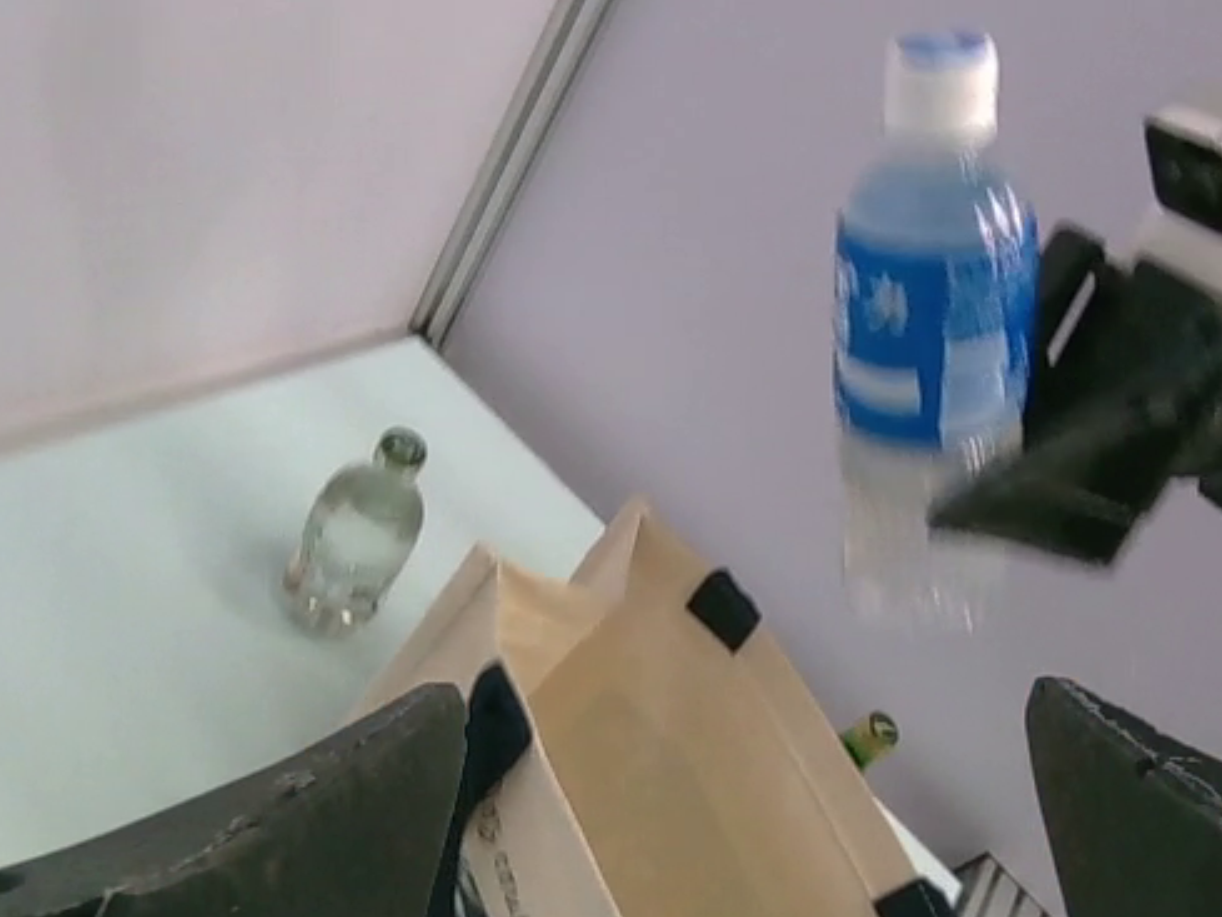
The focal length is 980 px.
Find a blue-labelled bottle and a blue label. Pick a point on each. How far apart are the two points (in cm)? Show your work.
Blue-labelled bottle: pixel (935, 266), depth ≈ 29.6 cm
Blue label: pixel (930, 328), depth ≈ 30.6 cm
Offset across the image ≈ 1.7 cm
Depth offset = 30.6 − 29.6 = 1.0 cm
Distance = √(offset across the image² + depth offset²) = √(1.7² + 1.0²) = 2.0 cm
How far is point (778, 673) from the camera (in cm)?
52.5
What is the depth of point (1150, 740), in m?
0.114
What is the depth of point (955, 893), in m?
0.865
